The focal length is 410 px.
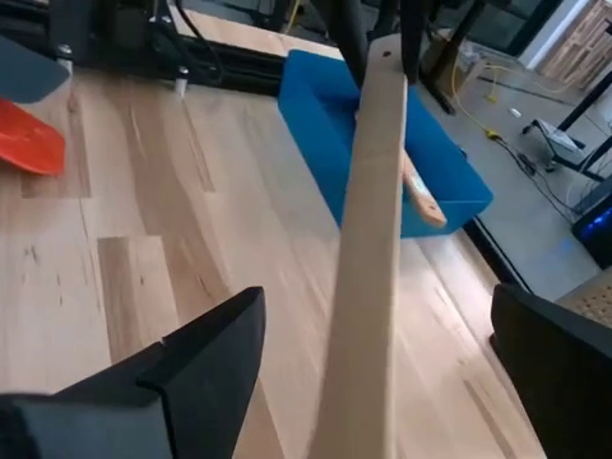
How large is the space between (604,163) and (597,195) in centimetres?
55.0

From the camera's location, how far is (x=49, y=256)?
0.30 m

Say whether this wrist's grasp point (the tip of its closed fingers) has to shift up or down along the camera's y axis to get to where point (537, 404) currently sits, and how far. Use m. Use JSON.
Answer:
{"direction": "down", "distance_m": 0.019}

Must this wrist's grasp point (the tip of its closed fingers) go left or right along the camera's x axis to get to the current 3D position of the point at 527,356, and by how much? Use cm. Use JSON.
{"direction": "right", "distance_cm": 2.7}

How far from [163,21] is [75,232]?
0.28 metres

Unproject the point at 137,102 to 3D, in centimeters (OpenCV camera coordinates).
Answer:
(-17.0, -12.9, 43.7)

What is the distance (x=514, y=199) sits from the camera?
8.367 feet

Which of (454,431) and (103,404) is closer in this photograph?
(103,404)

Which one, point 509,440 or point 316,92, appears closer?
point 509,440

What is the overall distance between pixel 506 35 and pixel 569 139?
6.810 ft

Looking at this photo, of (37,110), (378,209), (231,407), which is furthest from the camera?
(37,110)

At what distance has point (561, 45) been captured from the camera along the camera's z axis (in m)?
4.70

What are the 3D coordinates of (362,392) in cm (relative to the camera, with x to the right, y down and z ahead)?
(1.6, 4.6, 11.6)

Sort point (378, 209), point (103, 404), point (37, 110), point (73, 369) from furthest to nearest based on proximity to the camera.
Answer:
point (37, 110), point (73, 369), point (378, 209), point (103, 404)

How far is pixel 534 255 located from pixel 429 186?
2.03 m

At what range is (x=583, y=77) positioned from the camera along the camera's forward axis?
194.05 inches

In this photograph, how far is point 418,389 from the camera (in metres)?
0.34

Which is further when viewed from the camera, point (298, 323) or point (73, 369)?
point (298, 323)

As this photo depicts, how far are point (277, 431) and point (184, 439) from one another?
23.2 cm

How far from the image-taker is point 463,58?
10.148 ft

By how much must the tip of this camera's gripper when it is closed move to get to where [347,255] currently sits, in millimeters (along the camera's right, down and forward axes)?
(-7, -9, 38)

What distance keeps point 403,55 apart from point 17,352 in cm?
26.7

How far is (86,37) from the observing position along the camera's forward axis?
428 millimetres

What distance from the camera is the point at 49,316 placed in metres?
0.27

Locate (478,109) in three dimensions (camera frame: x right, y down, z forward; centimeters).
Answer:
(144.9, -101.0, 331.7)

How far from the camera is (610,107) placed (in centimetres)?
351.5

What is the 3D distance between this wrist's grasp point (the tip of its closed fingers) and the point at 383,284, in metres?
0.03
